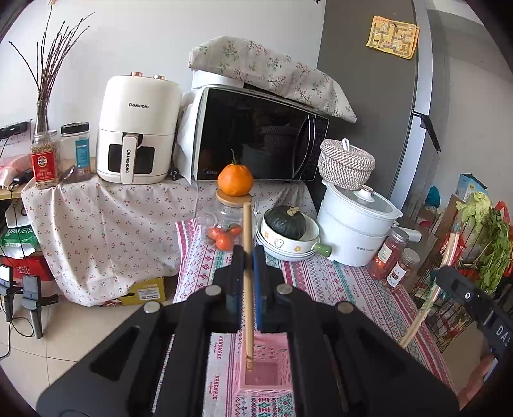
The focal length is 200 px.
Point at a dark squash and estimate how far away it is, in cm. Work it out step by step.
Location: (285, 220)
Edges: (264, 218), (305, 225)
Size in pixels = sqrt((305 - 264)^2 + (225 - 218)^2) = 42 px
Actual size ≈ 10.1 cm
Distance = focal length * actual size / size in pixels = 200 * 10.1 / 42 = 48.1 cm
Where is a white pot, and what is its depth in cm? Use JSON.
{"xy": [364, 212], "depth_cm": 39.4}
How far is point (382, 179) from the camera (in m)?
0.619
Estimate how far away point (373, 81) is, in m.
0.566
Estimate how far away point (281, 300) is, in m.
0.075
